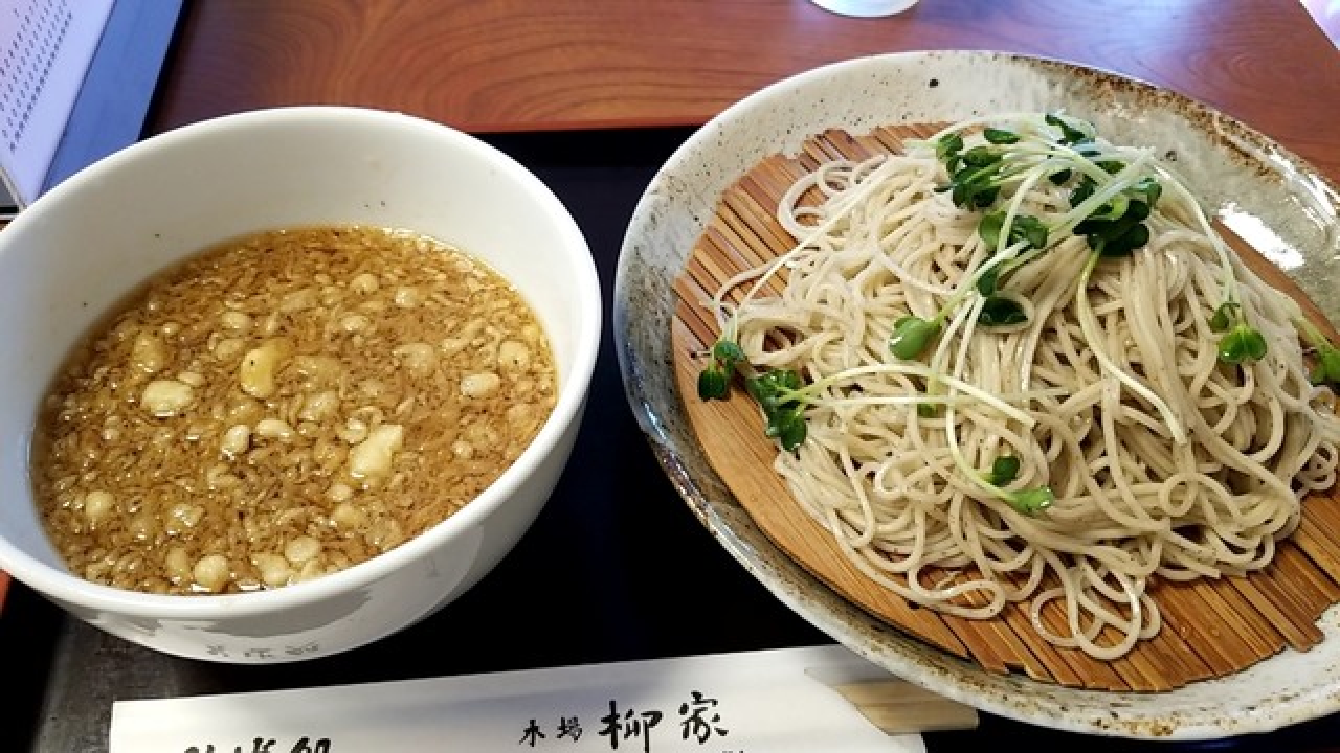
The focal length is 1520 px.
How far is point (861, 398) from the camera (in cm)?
38.9
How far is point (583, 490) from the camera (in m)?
0.391
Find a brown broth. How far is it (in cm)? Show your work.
Pixel: (287, 411)
Endpoints: (36, 494), (539, 323)
Size in the image = √((539 − 36)² + (494 − 323)²) = 531 px
True size ≈ 12.3 cm
Depth = focal length × true size / size in the image = 1520 × 12.3 / 531 = 35.2 cm
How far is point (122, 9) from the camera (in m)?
0.489
